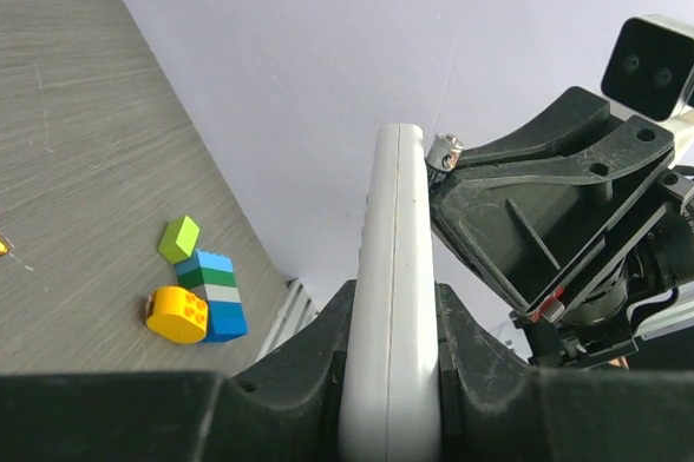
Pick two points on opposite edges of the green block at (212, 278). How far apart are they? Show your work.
Physical span: about 6.4 cm
Edge pixels: (178, 280), (234, 277)
Span in the image = sqrt((234 - 178)^2 + (280 - 277)^2) = 56 px
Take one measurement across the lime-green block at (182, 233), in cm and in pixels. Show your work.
Physical span: about 5.7 cm
Edge pixels: (170, 262), (189, 217)
Span in the image = sqrt((189 - 170)^2 + (262 - 217)^2) = 49 px
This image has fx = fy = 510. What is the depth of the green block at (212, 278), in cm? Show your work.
Depth = focal length * physical span / span in the image = 510 * 6.4 / 56 = 58.3 cm
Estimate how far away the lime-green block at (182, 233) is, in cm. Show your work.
Depth = focal length * physical span / span in the image = 510 * 5.7 / 49 = 59.3 cm
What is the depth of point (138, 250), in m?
0.528
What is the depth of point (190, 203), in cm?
65.4
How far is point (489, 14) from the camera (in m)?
0.709
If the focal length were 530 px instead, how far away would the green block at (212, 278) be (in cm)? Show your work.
Depth = focal length * physical span / span in the image = 530 * 6.4 / 56 = 60.6 cm
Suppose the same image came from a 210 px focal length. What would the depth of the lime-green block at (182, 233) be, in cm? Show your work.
Depth = focal length * physical span / span in the image = 210 * 5.7 / 49 = 24.4 cm
